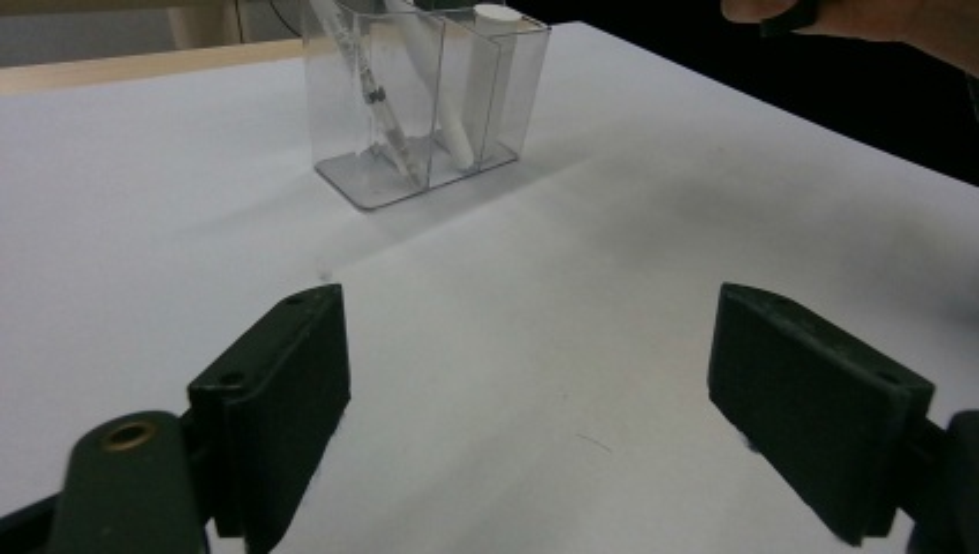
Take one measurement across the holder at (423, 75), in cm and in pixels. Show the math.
Actual span: about 13.1 cm
Opposite edges: (310, 105), (532, 105)
Span in the image = 532 - 310 = 222 px
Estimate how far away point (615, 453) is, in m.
0.189
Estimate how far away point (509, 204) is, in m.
0.303
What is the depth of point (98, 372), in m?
0.180
